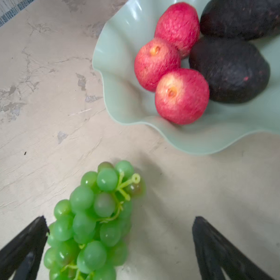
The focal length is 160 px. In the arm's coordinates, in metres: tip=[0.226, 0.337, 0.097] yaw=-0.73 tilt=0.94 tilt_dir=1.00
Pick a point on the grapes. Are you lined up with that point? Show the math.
Grapes: at (90, 213)
Where the gripper would land, going straight down: (134, 225)
Error right in the picture ≈ -0.028 m
Error up in the picture ≈ 0.009 m
Picture right, in the arm's axes = (cos(yaw), sin(yaw)) = (cos(-0.73), sin(-0.73)) = (0.745, -0.667)
Picture up, in the arm's axes = (-sin(yaw), cos(yaw)) = (0.667, 0.745)
Move = error right × picture right + error up × picture up = -0.028 × (0.745, -0.667) + 0.009 × (0.667, 0.745) = (-0.015, 0.025) m
Goal = tip + move = (0.226, 0.337) + (-0.015, 0.025) = (0.211, 0.362) m
Length of the move = √((-0.015)² + 0.025²) = 0.029 m
Lined up (within 0.02 m)? 0.029 ≥ 0.02, so no
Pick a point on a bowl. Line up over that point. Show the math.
Bowl: at (213, 143)
Where the gripper would land, going straight down: (134, 225)
Error right in the picture ≈ 0.075 m
Error up in the picture ≈ 0.058 m
Picture right, in the arm's axes = (cos(yaw), sin(yaw)) = (cos(-0.73), sin(-0.73)) = (0.745, -0.667)
Picture up, in the arm's axes = (-sin(yaw), cos(yaw)) = (0.667, 0.745)
Move = error right × picture right + error up × picture up = 0.075 × (0.745, -0.667) + 0.058 × (0.667, 0.745) = (0.095, -0.007) m
Goal = tip + move = (0.226, 0.337) + (0.095, -0.007) = (0.321, 0.330) m
Length of the move = √(0.095² + (-0.007)²) = 0.095 m
Already lined up (within 0.02 m)? 0.095 ≥ 0.02, so no
